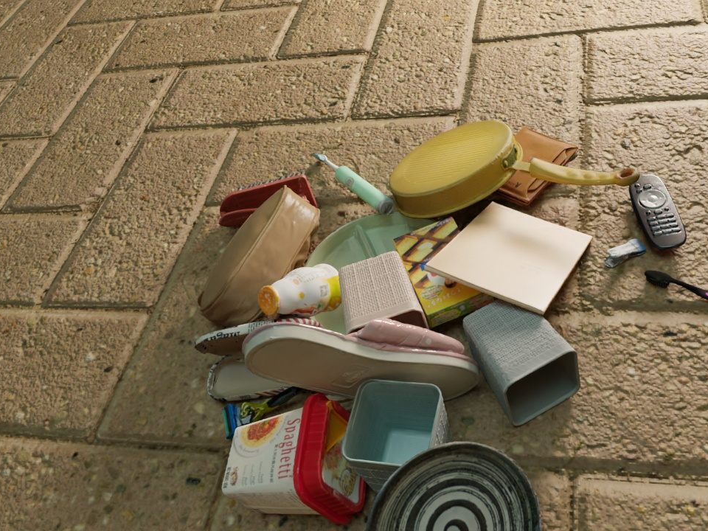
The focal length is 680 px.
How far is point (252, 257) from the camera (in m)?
0.862
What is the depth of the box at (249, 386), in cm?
83.3
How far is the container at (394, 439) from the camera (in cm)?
71.0
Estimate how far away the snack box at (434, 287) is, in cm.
86.6
